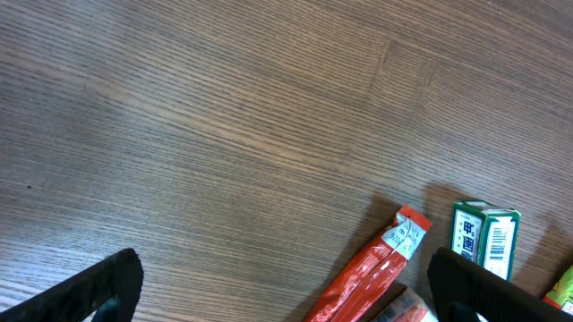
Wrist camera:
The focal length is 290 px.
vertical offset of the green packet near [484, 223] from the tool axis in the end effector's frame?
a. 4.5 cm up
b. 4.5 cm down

b.

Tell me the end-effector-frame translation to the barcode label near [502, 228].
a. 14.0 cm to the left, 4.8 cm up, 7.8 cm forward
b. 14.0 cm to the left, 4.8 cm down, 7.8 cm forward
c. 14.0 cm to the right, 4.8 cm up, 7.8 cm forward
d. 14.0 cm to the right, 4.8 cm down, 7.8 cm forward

d.

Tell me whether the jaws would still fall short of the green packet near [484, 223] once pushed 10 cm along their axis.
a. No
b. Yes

a.

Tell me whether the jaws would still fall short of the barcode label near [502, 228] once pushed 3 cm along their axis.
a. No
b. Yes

b.

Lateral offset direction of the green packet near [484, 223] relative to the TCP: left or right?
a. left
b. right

b.

